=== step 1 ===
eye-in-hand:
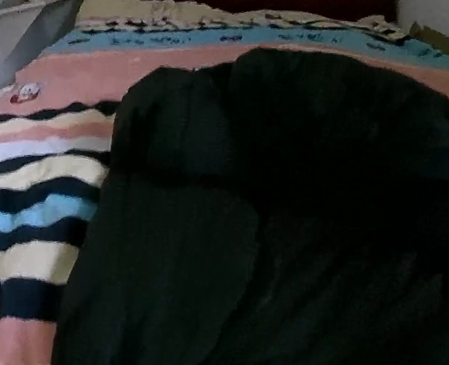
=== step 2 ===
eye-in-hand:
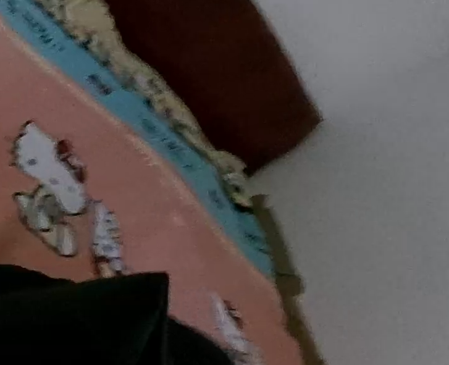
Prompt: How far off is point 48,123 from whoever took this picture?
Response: 20.7 inches

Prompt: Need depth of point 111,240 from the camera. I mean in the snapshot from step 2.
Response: 20.6 inches

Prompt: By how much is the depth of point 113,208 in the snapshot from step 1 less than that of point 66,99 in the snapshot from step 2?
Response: 13.3 inches

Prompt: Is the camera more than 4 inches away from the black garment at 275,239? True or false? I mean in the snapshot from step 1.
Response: true

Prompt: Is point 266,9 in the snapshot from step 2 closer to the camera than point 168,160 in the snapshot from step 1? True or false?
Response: false

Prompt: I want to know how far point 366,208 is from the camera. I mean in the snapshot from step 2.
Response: 56.2 inches

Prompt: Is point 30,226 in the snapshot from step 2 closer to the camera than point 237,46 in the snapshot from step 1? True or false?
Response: true

